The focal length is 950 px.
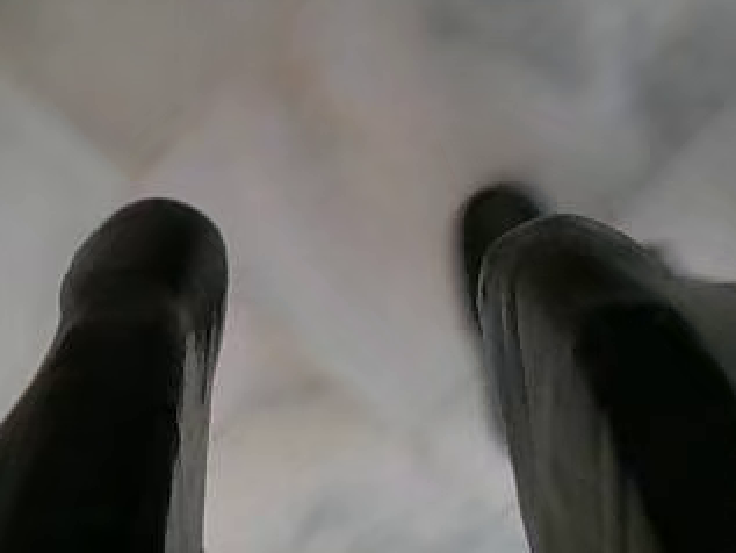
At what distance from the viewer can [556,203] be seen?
0.65m

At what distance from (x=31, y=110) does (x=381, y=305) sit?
0.912ft

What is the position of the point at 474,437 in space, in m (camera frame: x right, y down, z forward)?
(0.074, 0.113, 0.678)

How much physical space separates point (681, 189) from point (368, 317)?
228 mm

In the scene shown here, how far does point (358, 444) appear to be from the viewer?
68.0cm

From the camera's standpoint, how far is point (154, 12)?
61.5cm

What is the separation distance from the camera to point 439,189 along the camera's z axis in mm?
645

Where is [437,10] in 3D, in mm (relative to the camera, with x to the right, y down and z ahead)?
(46, -175, 619)

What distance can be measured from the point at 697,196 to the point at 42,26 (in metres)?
0.46

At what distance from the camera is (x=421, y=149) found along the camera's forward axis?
639mm

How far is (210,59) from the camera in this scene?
2.043ft

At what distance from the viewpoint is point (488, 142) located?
63.9 cm

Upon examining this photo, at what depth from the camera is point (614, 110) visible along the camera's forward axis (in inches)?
25.06

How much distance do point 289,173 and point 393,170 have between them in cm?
7.1

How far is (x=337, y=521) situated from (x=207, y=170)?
0.884 ft

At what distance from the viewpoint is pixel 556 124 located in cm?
63.8

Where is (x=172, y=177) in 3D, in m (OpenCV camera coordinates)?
(-0.134, -0.068, 0.641)

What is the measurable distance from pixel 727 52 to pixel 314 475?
403 mm
